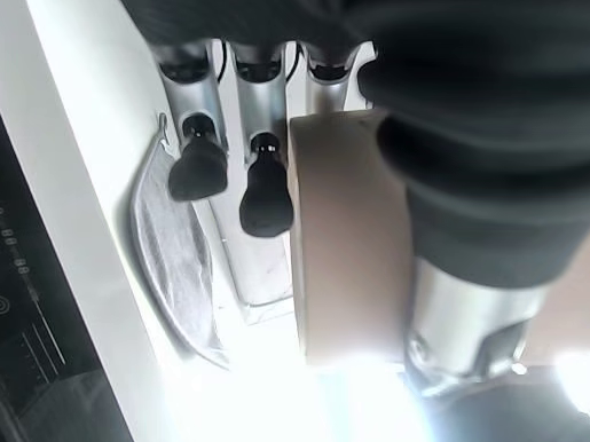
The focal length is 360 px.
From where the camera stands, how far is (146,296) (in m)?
0.26

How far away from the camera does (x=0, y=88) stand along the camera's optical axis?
0.22 m

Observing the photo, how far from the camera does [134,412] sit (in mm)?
263

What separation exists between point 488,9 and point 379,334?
8.1 cm

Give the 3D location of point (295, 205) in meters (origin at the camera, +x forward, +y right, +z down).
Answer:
(0.111, 0.000, -0.005)

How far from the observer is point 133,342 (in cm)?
25.3

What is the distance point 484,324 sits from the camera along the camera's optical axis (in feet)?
0.24

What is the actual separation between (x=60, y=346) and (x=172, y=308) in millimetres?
87

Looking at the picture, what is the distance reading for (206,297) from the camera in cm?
42.0

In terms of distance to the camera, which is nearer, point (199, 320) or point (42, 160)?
point (42, 160)

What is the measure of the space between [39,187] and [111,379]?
0.14m

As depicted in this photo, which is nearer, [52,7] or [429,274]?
[429,274]

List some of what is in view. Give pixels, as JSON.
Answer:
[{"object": "mug", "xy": [347, 235]}]

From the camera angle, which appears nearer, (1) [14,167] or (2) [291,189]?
(2) [291,189]

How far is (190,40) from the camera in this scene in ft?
0.27

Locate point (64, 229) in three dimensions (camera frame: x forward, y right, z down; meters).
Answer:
(0.234, -0.146, 0.006)

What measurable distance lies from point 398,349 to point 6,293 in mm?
296

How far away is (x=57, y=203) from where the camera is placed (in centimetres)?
23.1
